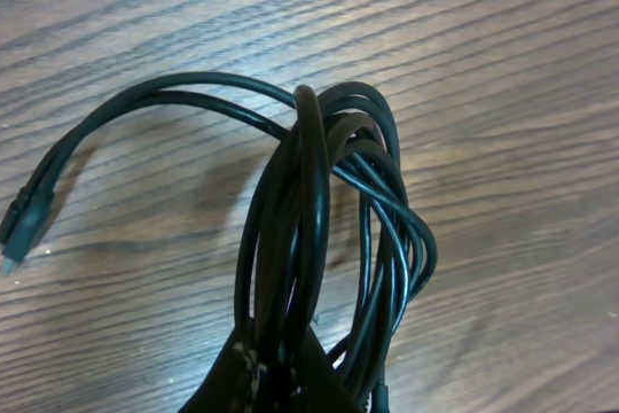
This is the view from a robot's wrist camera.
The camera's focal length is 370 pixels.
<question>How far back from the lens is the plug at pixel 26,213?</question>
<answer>~16.5cm</answer>
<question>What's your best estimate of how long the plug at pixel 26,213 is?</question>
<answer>~4.1cm</answer>
